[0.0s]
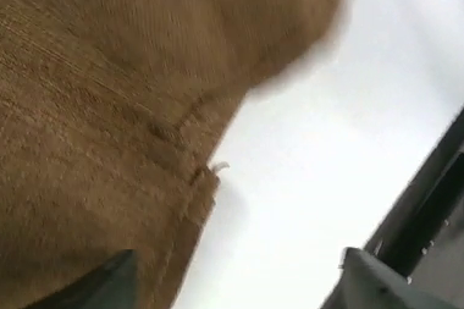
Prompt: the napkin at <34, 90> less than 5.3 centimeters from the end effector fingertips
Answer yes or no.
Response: No.

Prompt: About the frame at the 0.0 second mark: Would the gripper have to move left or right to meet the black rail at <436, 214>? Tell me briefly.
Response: Easy: right.

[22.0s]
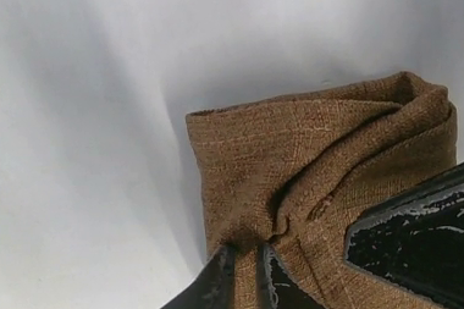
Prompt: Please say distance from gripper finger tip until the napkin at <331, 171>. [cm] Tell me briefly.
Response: Something like 3.8 centimeters.

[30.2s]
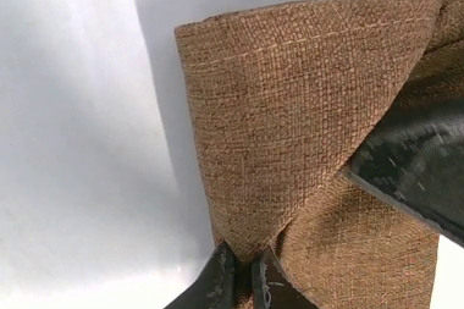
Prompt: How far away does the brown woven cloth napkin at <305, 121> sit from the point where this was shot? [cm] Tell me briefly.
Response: That's 12.1 centimeters.

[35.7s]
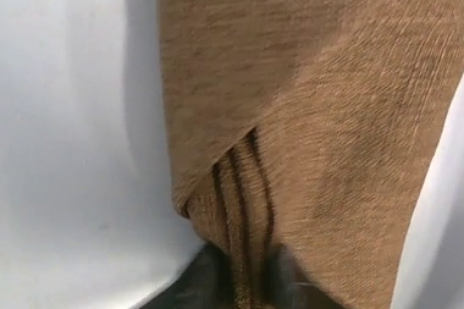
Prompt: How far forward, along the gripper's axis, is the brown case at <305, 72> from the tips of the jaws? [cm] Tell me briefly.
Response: Close to 1.5 centimeters.

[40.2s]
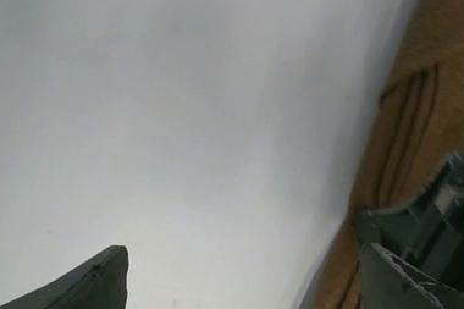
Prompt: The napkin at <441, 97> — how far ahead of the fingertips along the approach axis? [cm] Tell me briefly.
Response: 14.2 centimeters ahead.

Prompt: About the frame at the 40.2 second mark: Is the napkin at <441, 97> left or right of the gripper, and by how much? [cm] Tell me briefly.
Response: 11.8 centimeters right or so.

